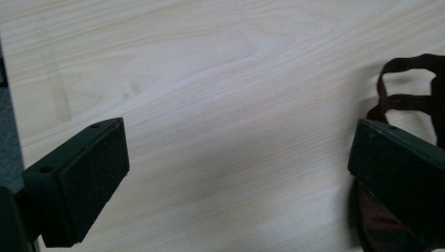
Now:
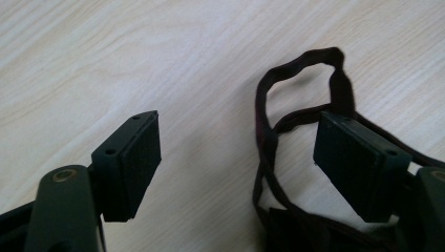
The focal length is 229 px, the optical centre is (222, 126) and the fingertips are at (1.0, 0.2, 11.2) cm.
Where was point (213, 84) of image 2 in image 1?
[338, 61]
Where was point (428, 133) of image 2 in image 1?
out of view
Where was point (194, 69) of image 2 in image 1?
[325, 47]
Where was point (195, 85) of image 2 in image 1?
[324, 58]
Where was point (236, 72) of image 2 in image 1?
[360, 57]
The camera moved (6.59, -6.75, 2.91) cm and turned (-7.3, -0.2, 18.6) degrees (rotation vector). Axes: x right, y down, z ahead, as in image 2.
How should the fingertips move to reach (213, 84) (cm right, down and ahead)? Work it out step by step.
In image 1: (338, 61)
Lens distortion: small
Without the rotation = (338, 61) rotated by (7.3, 0.2, -18.6) degrees = (312, -8)
Shift in x = 312 - 213 = 99 px
Pixels from centre = 312 - 222 = 90 px
Depth = (focal length × move right - pixels from centre × move ahead) / shift = (229 × 6.59 - 90 × 2.91) / 99 = (1509.11 - 261.9) / 99 = 1247.21 / 99 = 12.6 cm
Right of the camera = (x - centre x) × depth / focal length = (213 - 222) × 12.6 / 229 = -0.5 cm
Down from the camera = (y - centre y) × depth / focal length = (84 - 126) × 12.6 / 229 = -2.3 cm
From the fingertips = (right, down, depth) - fingertips = (-0.5, -2.3, 12.6) - (1.0, 0.2, 11.2) = (-1.5, -2.5, 1.4) cm
Would the fingertips close on that exact spot? no
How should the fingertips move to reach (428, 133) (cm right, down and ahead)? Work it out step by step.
In image 1: out of view, so can't triangulate
Depth ≈ 11.7 cm
Right of the camera ≈ 10.7 cm
Down from the camera ≈ 0.4 cm
From the fingertips = (right, down, depth) - fingertips = (10.7, 0.4, 11.7) - (1.0, 0.2, 11.2) = (9.7, 0.2, 0.5) cm
Would the fingertips close on that exact spot? no
